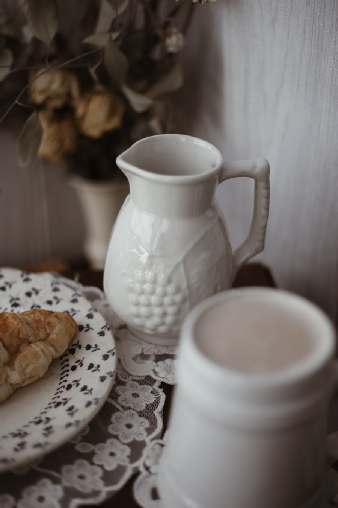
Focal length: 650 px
How wide does the hand have to open to take the pitcher handle?
=> 1.7 inches
Give me a length estimate for the dried leaf at pixel <29, 140>.
=> 2.0 inches
how long is the white ceramic pitcher
=> 6.1 inches
Compute the depth of the pitcher rim at pixel <169, 177> in camera coordinates.
=> 17.7 inches
check: width of the white ceramic pitcher < 6 inches?
=> yes
Can you estimate how long the pitcher rim at pixel <169, 177> is?
=> 2.9 inches
The pitcher handle length?
=> 3.7 inches
